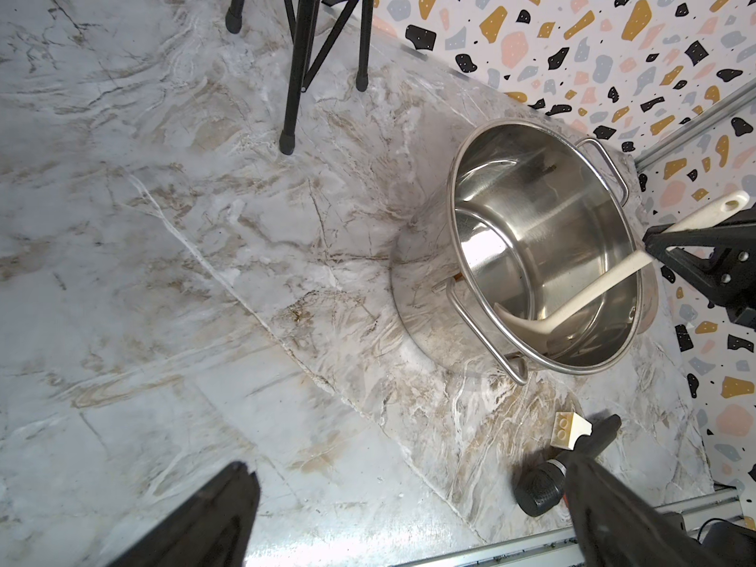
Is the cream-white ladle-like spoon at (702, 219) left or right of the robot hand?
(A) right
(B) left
A
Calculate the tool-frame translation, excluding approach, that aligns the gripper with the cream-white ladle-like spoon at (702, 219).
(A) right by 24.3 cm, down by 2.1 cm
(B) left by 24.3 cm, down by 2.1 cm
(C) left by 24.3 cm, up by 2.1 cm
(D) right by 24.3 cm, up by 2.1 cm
D
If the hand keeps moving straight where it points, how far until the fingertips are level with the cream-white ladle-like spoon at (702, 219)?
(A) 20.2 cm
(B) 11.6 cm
A
